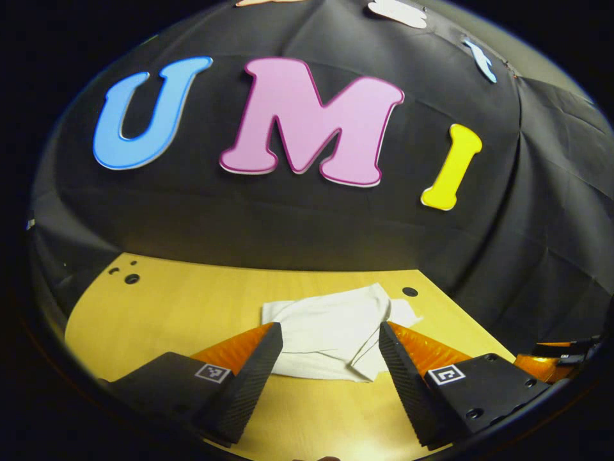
Prompt: Tell me the distance between the wooden table seen at 180,307 and the white trousers seen at 333,330.
1: 36.4 cm
2: 52.2 cm
Response: 1

Prompt: What depth does the camera see the white trousers seen at 333,330 at?
1: 65.2 cm
2: 38.6 cm
Response: 2

Prompt: Nearer to camera: the spot at pixel 283,109, or the wooden table seen at 180,307?
1: the wooden table seen at 180,307
2: the spot at pixel 283,109
Response: 2

Prompt: Distance of the spot at pixel 401,295 from the lens?
1: 9.7 cm
2: 52.8 cm
3: 30.0 cm
4: 17.1 cm
Response: 2

Prompt: What's the distance from my viewpoint to the spot at pixel 213,349?
1: 4.3 cm
2: 9.3 cm
Response: 2

Prompt: how far away is the spot at pixel 229,93 from the camera in this shot
1: 53.1 cm
2: 29.5 cm
Response: 2

Prompt: Work out how far the spot at pixel 229,93 is from the spot at pixel 283,109.
1: 8.4 cm
2: 12.2 cm
Response: 2

Prompt: From this vantage point, how far off is the spot at pixel 284,166?
1: 11.8 cm
2: 39.9 cm
3: 17.7 cm
4: 26.6 cm
Response: 2

